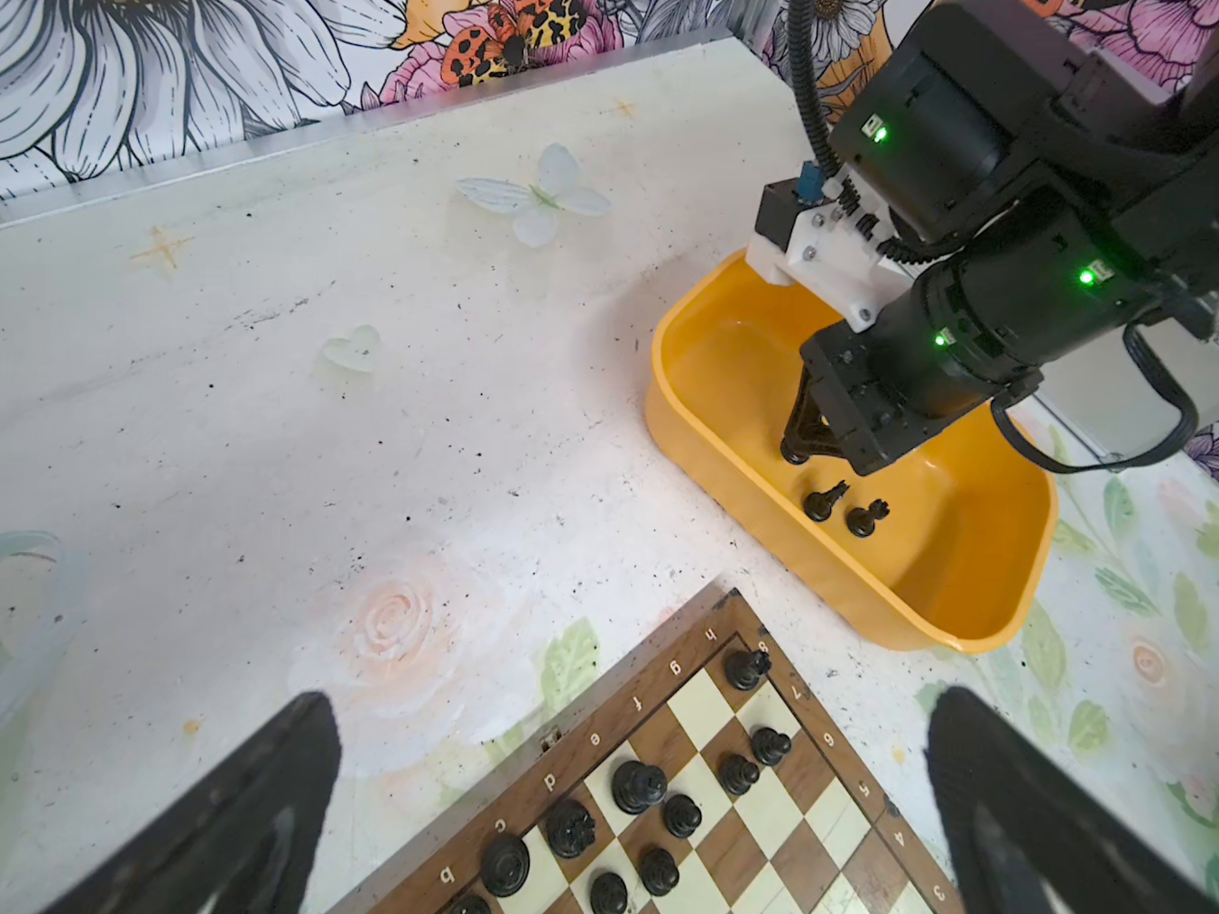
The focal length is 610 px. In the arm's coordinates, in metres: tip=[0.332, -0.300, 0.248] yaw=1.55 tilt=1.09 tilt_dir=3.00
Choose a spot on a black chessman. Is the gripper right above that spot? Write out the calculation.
Black chessman: pixel (637, 783)
Where the gripper would land: (523, 805)
Error right in the image ≈ 0.048 m
Error up in the image ≈ 0.007 m
Image right, in the arm's axes = (cos(yaw), sin(yaw)) = (cos(1.55), sin(1.55)) = (0.021, 1.000)
Image up, in the arm's axes = (-sin(yaw), cos(yaw)) = (-1.000, 0.021)
Move = error right × image right + error up × image up = 0.048 × (0.021, 1.000) + 0.007 × (-1.000, 0.021) = (-0.006, 0.048) m
Goal = tip + move = (0.332, -0.300) + (-0.006, 0.048) = (0.326, -0.252) m
Distance to move = √((-0.006)² + 0.048²) = 0.048 m
Lined up (within 0.02 m)? 0.048 ≥ 0.02, so no
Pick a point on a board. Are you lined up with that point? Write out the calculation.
Board: pixel (806, 863)
Where the gripper would land: (523, 805)
Error right in the image ≈ 0.132 m
Error up in the image ≈ -0.022 m
Image right, in the arm's axes = (cos(yaw), sin(yaw)) = (cos(1.55), sin(1.55)) = (0.021, 1.000)
Image up, in the arm's axes = (-sin(yaw), cos(yaw)) = (-1.000, 0.021)
Move = error right × image right + error up × image up = 0.132 × (0.021, 1.000) + (-0.022) × (-1.000, 0.021) = (0.025, 0.132) m
Goal = tip + move = (0.332, -0.300) + (0.025, 0.132) = (0.357, -0.168) m
Distance to move = √(0.025² + 0.132²) = 0.134 m
Lined up (within 0.02 m)? 0.134 ≥ 0.02, so no
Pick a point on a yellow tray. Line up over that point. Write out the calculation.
Yellow tray: pixel (938, 580)
Where the gripper would land: (523, 805)
Error right in the image ≈ 0.252 m
Error up in the image ≈ 0.110 m
Image right, in the arm's axes = (cos(yaw), sin(yaw)) = (cos(1.55), sin(1.55)) = (0.021, 1.000)
Image up, in the arm's axes = (-sin(yaw), cos(yaw)) = (-1.000, 0.021)
Move = error right × image right + error up × image up = 0.252 × (0.021, 1.000) + 0.110 × (-1.000, 0.021) = (-0.105, 0.254) m
Goal = tip + move = (0.332, -0.300) + (-0.105, 0.254) = (0.227, -0.046) m
Distance to move = √((-0.105)² + 0.254²) = 0.275 m
Lined up before moving (within 0.02 m)? 0.275 ≥ 0.02, so no
